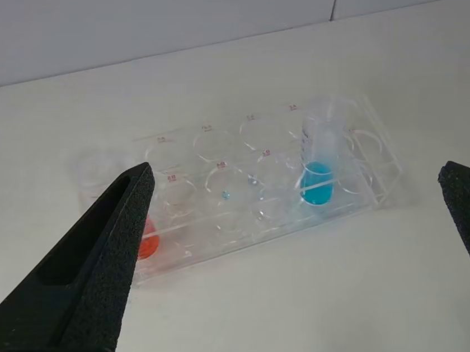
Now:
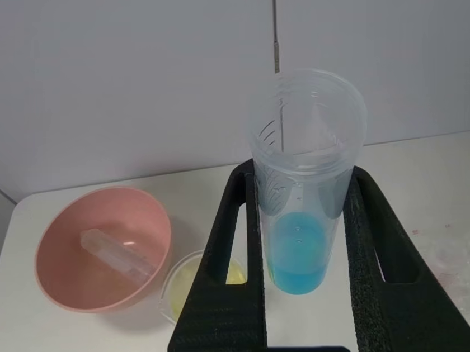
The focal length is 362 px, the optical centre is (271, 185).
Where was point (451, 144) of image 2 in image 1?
[232, 54]
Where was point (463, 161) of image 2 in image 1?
[244, 72]
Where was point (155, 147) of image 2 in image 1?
out of view
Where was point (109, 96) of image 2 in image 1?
out of view
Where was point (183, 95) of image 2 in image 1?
out of view
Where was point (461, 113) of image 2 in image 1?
[231, 9]
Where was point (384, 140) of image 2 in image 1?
[143, 53]
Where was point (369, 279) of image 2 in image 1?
on the gripper
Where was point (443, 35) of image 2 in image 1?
out of view
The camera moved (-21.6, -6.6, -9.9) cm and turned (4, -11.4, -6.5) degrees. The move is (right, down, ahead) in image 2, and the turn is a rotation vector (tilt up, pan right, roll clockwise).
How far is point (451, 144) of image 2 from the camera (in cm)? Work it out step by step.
Same point in image 1: (232, 54)
Lens distortion: small
Corrected for the turn = (232, 54) rotated by (-4, 11.4, 6.5) degrees = (318, 82)
Parallax in x = 318 - 451 = -133 px
Pixels from centre = 318 - 271 = 47 px
Depth = (focal length * move right - pixels from centre * move ahead) / parallax = (362 * (-21.6) - 47 * (-9.9)) / (-133) = (-7819.2 - (-465.3)) / (-133) = -7353.9 / (-133) = 55.3 cm
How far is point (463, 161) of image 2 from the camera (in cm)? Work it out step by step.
Same point in image 1: (244, 72)
Lens distortion: small
Corrected for the turn = (244, 72) rotated by (-4, 11.4, 6.5) degrees = (327, 100)
Parallax in x = 327 - 463 = -136 px
Pixels from centre = 327 - 271 = 56 px
Depth = (focal length * move right - pixels from centre * move ahead) / parallax = (362 * (-21.6) - 56 * (-9.9)) / (-136) = (-7819.2 - (-554.4)) / (-136) = -7264.8 / (-136) = 53.4 cm
